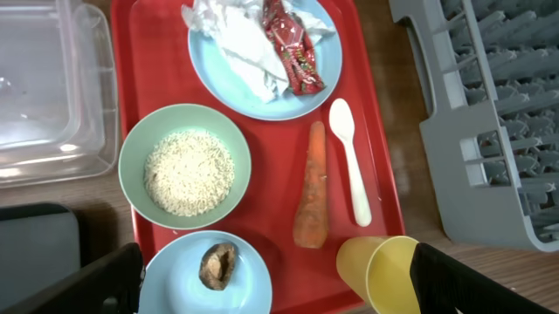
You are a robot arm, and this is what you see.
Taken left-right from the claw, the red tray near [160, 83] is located 13 centimetres left.
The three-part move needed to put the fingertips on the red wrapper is 1 centimetre right, 6 centimetres up and 30 centimetres forward.
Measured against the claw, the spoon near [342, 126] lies right.
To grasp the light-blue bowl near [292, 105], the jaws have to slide right.
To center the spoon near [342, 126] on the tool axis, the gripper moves 8 centimetres right and 5 centimetres down.
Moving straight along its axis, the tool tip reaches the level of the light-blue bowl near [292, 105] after 27 centimetres.
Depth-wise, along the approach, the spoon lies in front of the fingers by 26 centimetres.
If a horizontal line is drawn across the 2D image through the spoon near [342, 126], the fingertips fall below it.
